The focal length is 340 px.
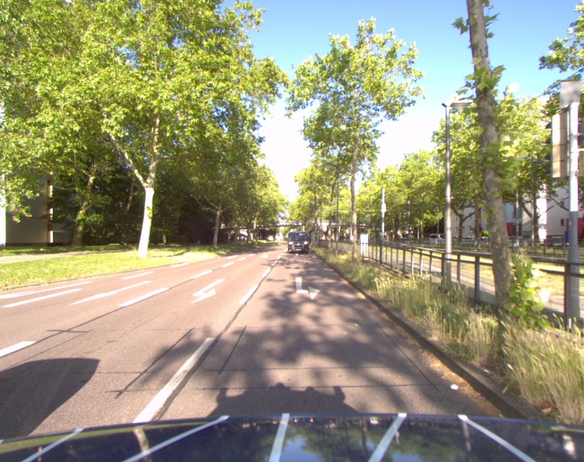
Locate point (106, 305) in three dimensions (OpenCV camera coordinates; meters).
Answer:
(-5.08, 2.03, 9.20)

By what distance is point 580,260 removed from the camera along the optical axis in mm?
5528

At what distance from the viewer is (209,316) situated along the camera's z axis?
7598mm

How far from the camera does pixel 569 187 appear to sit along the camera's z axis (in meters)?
5.77

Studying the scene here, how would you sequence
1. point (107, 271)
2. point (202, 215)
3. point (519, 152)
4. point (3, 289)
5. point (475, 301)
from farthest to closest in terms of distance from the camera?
point (202, 215), point (107, 271), point (3, 289), point (475, 301), point (519, 152)

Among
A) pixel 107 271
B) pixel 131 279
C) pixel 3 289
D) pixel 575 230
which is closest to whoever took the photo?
pixel 575 230

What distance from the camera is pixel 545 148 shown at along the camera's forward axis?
97.6 ft

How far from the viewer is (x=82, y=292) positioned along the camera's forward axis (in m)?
11.5

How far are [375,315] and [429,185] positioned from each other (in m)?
37.2

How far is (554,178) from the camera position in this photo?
586 cm

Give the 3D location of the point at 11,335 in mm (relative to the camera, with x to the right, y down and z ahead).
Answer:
(-5365, 1985, 6382)

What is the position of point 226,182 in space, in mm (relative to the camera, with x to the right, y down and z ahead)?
(-7071, -5009, 36093)

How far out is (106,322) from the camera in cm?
736

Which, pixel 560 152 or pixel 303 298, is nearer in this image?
pixel 560 152

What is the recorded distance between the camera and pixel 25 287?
39.2ft

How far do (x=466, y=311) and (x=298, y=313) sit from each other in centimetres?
333

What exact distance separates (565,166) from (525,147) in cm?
223

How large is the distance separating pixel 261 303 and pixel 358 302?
2505 mm

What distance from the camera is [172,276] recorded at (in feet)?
52.2

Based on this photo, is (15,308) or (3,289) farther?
(3,289)

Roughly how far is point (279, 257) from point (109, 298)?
1818cm

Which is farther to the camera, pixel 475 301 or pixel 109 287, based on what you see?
pixel 109 287

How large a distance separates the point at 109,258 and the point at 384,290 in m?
18.2
